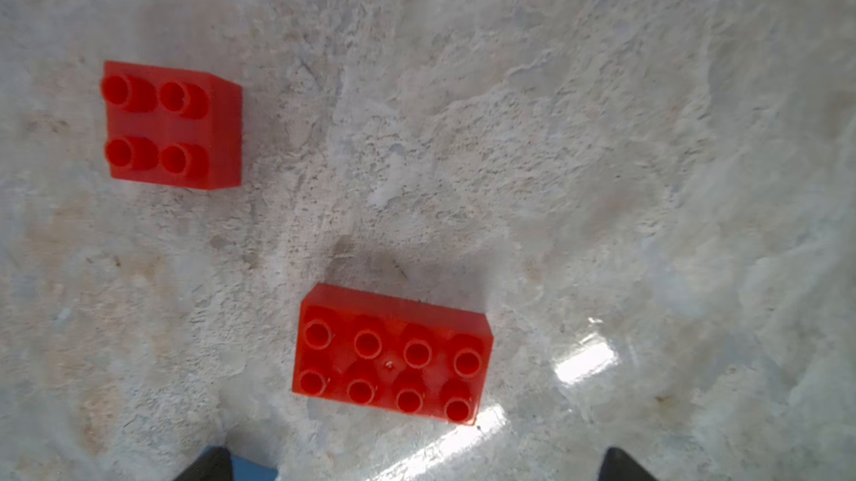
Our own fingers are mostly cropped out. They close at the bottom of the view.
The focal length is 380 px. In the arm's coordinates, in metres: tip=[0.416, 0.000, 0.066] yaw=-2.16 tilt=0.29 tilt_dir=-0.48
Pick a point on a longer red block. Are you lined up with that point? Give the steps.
Longer red block: at (391, 353)
Spot straight below the gripper: (428, 397)
Gap right in the picture ≈ -0.012 m
Gap up in the picture ≈ 0.014 m
Picture right, in the arm's axes = (cos(yaw), sin(yaw)) = (cos(-2.16), sin(-2.16)) = (-0.556, -0.831)
Picture up, in the arm's axes = (-sin(yaw), cos(yaw)) = (0.831, -0.556)
Move = gap right × picture right + gap up × picture up = -0.012 × (-0.556, -0.831) + 0.014 × (0.831, -0.556) = (0.018, 0.002) m
Target = tip + move = (0.416, 0.000) + (0.018, 0.002) = (0.434, 0.002) m
Length of the move = √(0.018² + 0.002²) = 0.018 m
Lined up (within 0.02 m)? 0.018 < 0.02, so yes
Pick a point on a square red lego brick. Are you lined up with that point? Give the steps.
Square red lego brick: at (172, 109)
Spot straight below the gripper: (428, 397)
Gap right in the picture ≈ -0.074 m
Gap up in the picture ≈ 0.085 m
Picture right, in the arm's axes = (cos(yaw), sin(yaw)) = (cos(-2.16), sin(-2.16)) = (-0.556, -0.831)
Picture up, in the arm's axes = (-sin(yaw), cos(yaw)) = (0.831, -0.556)
Move = gap right × picture right + gap up × picture up = -0.074 × (-0.556, -0.831) + 0.085 × (0.831, -0.556) = (0.112, 0.014) m
Target = tip + move = (0.416, 0.000) + (0.112, 0.014) = (0.528, 0.014) m
Length of the move = √(0.112² + 0.014²) = 0.113 m
Lined up (within 0.02 m)? 0.113 ≥ 0.02, so no
